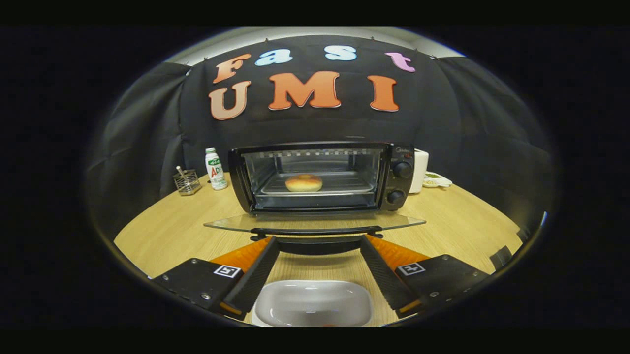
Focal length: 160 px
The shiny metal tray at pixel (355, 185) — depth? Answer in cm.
Along the camera's viewing axis, the shiny metal tray at pixel (355, 185) is 36.2 centimeters out.
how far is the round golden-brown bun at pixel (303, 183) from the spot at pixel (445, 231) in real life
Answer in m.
Measured point to point, the spot at pixel (445, 231) and the round golden-brown bun at pixel (303, 183) are 0.348 meters apart.
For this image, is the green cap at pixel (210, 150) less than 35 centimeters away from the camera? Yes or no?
No
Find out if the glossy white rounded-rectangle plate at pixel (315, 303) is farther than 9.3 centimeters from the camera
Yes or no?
Yes
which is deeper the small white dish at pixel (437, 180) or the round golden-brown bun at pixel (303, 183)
Checking the small white dish at pixel (437, 180) against the round golden-brown bun at pixel (303, 183), the farther from the camera turns out to be the small white dish.
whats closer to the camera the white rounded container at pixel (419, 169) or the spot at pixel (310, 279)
Out of the white rounded container at pixel (419, 169) and the spot at pixel (310, 279), closest to the camera is the spot at pixel (310, 279).
